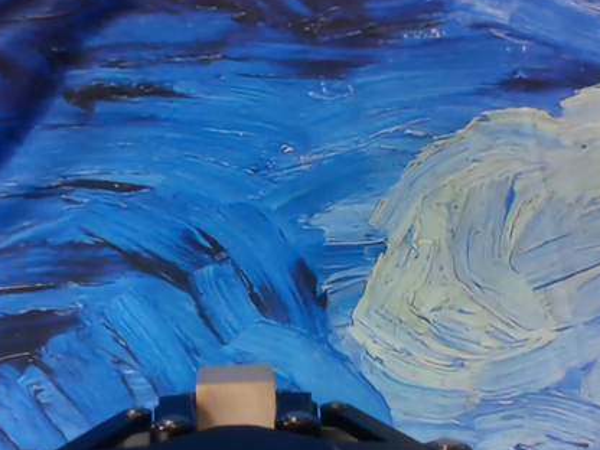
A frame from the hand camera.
How far from the camera would you say the surface at [504, 351] is (cm)?
35.9 centimeters
Quick one: depth of the surface at [534, 136] (cm)?
35.5 centimeters
How far is the surface at [335, 333] from me, looking through this camera (cm)?
35.0 centimeters
Find the distance between the surface at [524, 254] and the camera. Answer in cm.
35.7 centimeters
